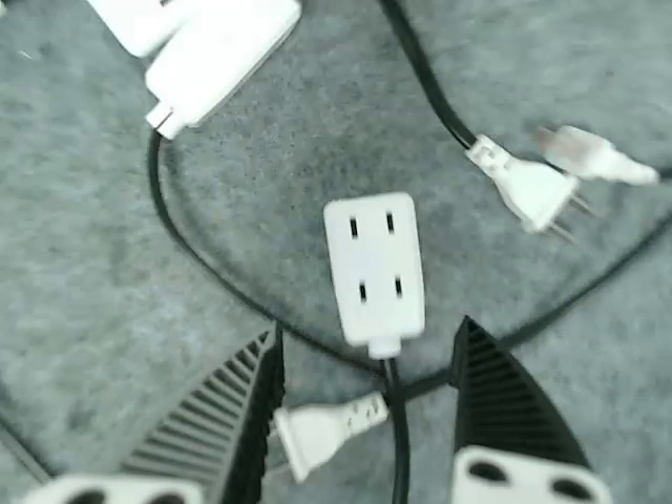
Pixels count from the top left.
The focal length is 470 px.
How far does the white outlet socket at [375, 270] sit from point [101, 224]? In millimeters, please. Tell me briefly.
That's roughly 96 millimetres.
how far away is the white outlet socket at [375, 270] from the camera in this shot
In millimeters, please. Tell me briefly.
Somewhere near 158 millimetres.
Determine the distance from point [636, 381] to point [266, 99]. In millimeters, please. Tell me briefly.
About 180 millimetres apart.
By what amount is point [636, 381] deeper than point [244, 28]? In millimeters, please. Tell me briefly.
Around 51 millimetres, I think.
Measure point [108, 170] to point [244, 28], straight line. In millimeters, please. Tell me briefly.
The distance is about 69 millimetres.
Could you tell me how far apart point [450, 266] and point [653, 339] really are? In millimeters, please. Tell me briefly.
About 89 millimetres, straight-line.
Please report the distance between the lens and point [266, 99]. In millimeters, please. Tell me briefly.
The depth is 168 millimetres.
